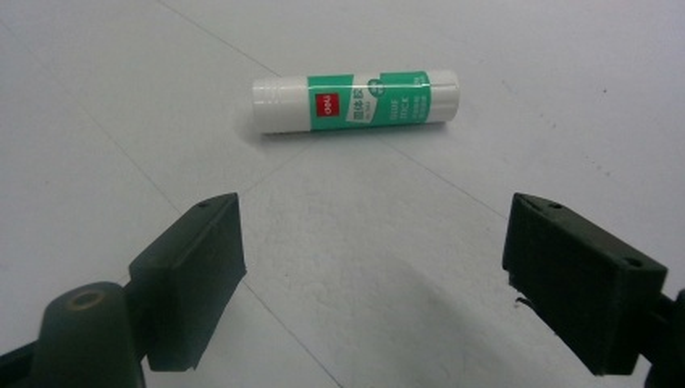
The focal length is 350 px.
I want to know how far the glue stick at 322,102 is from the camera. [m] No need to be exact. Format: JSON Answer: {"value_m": 0.16}
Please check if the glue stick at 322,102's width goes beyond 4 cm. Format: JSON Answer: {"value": false}
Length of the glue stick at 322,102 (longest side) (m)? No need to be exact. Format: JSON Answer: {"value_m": 0.09}
